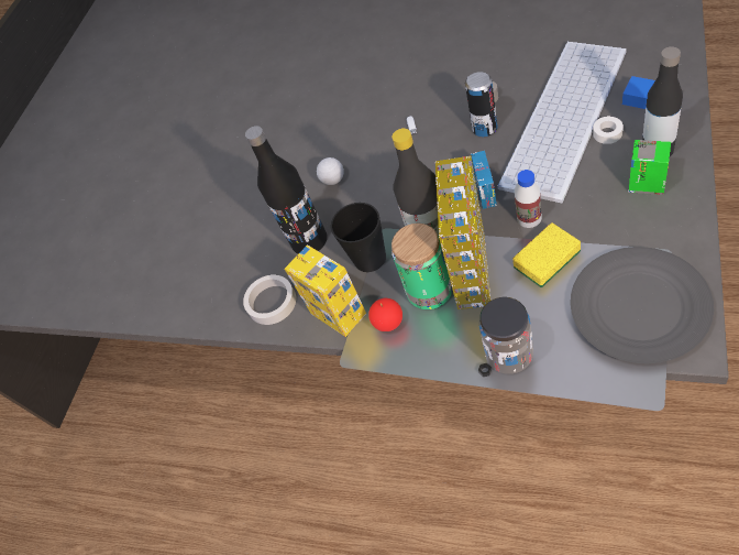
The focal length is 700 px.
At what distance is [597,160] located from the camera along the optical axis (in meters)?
1.360

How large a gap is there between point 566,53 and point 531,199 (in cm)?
46.9

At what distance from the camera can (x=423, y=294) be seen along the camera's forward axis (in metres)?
1.215

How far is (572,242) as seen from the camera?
1.231 m

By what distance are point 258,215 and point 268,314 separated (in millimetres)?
272

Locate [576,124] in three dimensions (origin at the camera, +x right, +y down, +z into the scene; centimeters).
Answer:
(41.7, -30.7, 140.0)

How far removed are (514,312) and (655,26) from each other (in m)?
0.859

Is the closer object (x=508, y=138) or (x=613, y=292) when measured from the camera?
(x=613, y=292)

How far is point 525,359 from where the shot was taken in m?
1.124

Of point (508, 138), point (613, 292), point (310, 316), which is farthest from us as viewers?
point (508, 138)

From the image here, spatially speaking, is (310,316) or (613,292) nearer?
(613,292)

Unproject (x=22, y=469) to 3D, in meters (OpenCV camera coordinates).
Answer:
(-0.973, 0.539, 2.025)

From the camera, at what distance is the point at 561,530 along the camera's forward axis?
5.204 ft

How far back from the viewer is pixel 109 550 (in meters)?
1.828

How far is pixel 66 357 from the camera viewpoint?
2.088 m

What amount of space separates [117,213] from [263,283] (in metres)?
0.455

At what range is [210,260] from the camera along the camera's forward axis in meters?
1.453

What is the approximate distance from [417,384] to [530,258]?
0.733 m

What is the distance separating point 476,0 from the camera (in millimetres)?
1723

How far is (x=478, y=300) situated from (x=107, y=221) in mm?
870

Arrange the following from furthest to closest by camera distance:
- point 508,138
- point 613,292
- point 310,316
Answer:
1. point 508,138
2. point 310,316
3. point 613,292

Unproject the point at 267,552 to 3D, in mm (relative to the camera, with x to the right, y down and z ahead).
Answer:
(-246, 667, 1724)
